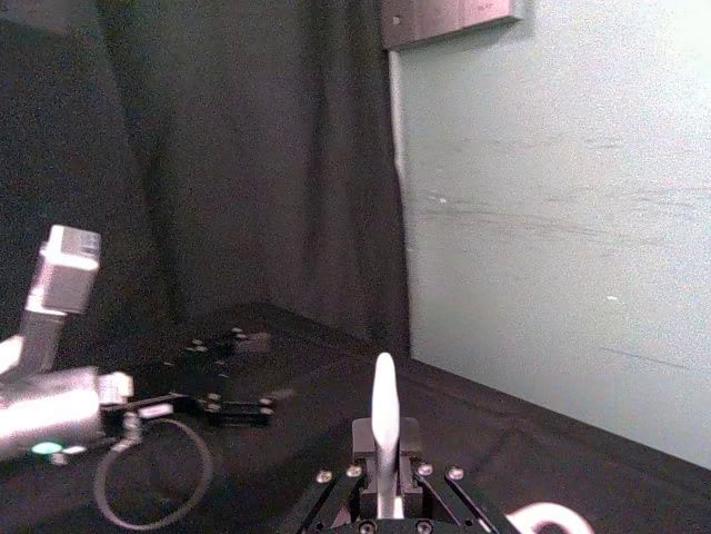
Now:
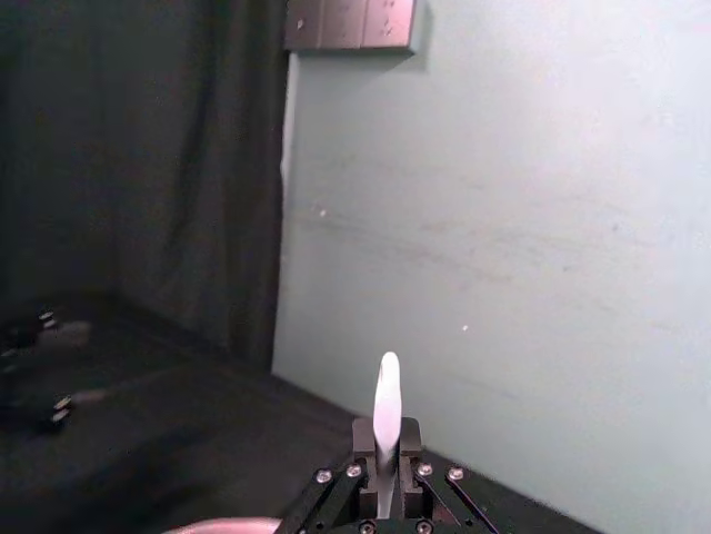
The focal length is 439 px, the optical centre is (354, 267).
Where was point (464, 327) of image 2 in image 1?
[610, 297]
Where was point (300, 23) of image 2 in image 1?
[396, 21]
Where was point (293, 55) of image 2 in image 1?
[393, 52]
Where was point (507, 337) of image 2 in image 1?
[664, 303]
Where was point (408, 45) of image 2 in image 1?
[510, 13]
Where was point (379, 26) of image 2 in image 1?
[477, 2]
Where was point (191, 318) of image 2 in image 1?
[333, 316]
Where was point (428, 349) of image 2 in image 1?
[572, 324]
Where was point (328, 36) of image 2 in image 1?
[426, 25]
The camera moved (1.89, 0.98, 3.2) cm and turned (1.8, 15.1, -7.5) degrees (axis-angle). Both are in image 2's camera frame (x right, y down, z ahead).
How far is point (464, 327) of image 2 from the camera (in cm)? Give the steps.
Match in image 1: (610, 297)
Lens distortion: small
Without the rotation = (610, 297) rotated by (-1.8, -15.1, 7.5) degrees = (468, 330)
Parallax in x = 468 - 464 = 4 px, too small to triangulate
Depth ≈ 75.8 cm
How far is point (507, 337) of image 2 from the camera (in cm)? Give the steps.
Match in image 1: (664, 303)
Lens distortion: small
Without the rotation = (664, 303) rotated by (-1.8, -15.1, 7.5) degrees = (509, 340)
Parallax in y = 340 - 337 = 3 px, too small to triangulate
Depth ≈ 72.2 cm
